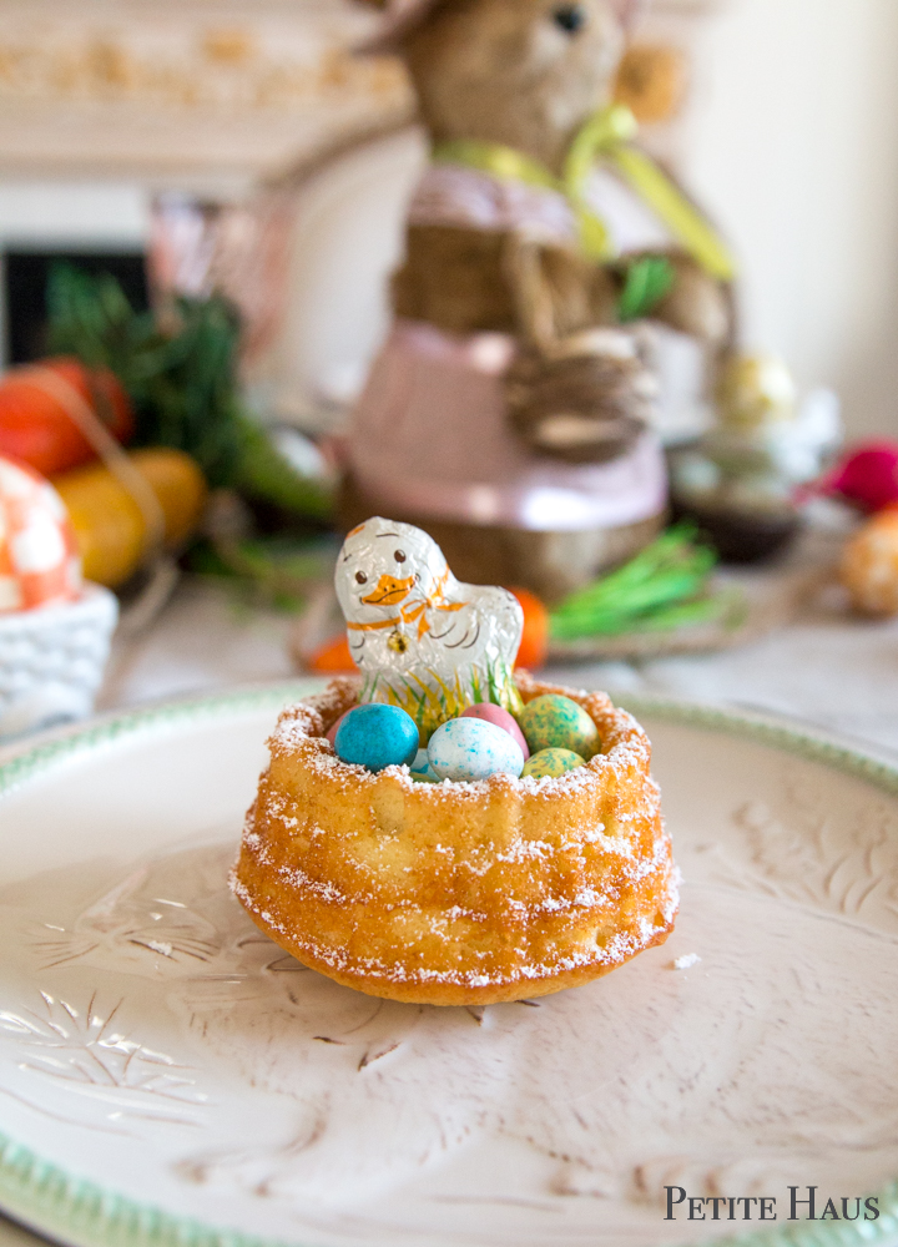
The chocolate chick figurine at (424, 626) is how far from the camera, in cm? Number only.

39.1

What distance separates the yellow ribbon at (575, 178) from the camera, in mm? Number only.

689

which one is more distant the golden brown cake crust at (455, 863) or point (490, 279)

point (490, 279)

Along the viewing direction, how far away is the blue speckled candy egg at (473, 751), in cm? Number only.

36.7

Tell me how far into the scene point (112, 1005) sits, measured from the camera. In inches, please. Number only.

13.8

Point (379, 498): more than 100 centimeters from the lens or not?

nope

